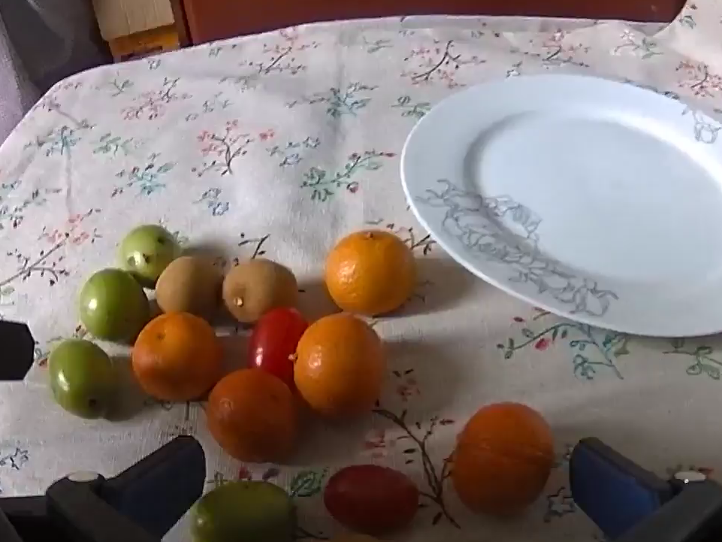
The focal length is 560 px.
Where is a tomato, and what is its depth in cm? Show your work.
Location: (371, 499)
Opposite edges: (325, 487), (416, 510)
Span in pixels = √((416 - 325)² + (510 - 487)²) = 94 px
Real span ≈ 2.7 cm
Depth = focal length × real span / span in pixels = 560 × 2.7 / 94 = 16.1 cm
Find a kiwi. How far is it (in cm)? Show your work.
Location: (258, 285)
Opposite edges: (224, 302), (292, 274)
Span in pixels = √((292 - 224)² + (302 - 274)²) = 74 px
Real span ≈ 2.7 cm
Depth = focal length × real span / span in pixels = 560 × 2.7 / 74 = 20.4 cm
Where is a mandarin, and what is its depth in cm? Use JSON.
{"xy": [500, 461], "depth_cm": 14.3}
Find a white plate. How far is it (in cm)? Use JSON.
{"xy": [613, 207], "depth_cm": 23.7}
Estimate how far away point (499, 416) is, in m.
0.151
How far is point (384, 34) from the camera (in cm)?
34.1
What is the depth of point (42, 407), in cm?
17.9
